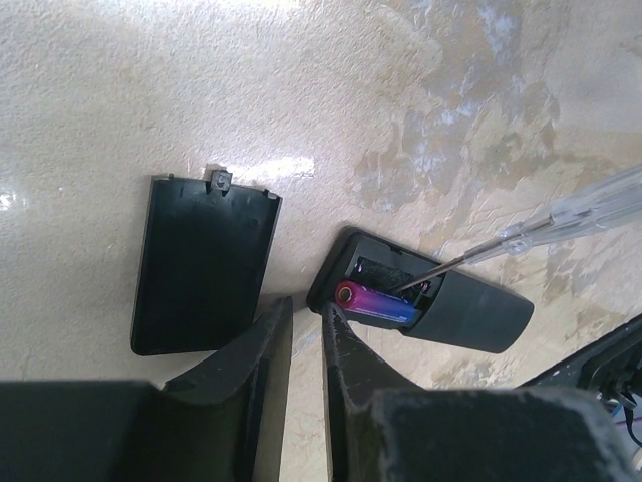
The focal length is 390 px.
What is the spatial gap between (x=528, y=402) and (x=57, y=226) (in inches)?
4.46

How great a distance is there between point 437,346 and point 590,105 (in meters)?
0.152

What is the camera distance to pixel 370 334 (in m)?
0.184

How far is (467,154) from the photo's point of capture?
170 mm

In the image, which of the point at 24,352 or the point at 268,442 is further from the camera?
the point at 24,352

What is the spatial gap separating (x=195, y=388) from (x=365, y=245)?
92mm

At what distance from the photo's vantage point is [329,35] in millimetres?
119

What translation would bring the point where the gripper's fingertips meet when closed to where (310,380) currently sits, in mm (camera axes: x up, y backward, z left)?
(-36, -27, -1)

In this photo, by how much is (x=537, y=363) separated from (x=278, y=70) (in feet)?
0.968

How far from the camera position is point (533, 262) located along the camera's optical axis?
237mm

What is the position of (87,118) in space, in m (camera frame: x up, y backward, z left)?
(0.031, -0.096, 0.060)

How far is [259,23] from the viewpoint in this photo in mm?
108

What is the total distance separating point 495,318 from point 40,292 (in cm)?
20.4

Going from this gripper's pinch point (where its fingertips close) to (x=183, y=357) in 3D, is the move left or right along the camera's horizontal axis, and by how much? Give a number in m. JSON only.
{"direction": "left", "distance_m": 0.042}

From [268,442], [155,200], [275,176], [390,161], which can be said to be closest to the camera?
[268,442]

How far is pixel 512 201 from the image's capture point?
0.200 meters

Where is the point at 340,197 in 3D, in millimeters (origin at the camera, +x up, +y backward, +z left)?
(17, -144, -5)

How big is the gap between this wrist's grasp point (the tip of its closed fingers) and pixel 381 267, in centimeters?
3.5

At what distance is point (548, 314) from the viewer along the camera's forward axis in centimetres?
27.9

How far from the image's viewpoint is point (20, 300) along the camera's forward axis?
104 millimetres

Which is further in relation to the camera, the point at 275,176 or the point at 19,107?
the point at 275,176

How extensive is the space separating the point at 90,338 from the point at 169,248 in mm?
38

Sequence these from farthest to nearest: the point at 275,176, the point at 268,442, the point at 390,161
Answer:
the point at 390,161
the point at 275,176
the point at 268,442

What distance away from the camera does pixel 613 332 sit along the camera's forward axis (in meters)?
0.365

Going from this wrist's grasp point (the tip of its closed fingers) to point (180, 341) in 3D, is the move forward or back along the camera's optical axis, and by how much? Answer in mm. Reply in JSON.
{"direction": "back", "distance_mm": 23}

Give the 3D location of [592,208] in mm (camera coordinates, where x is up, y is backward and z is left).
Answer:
(10, -108, -74)

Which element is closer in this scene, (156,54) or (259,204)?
(156,54)
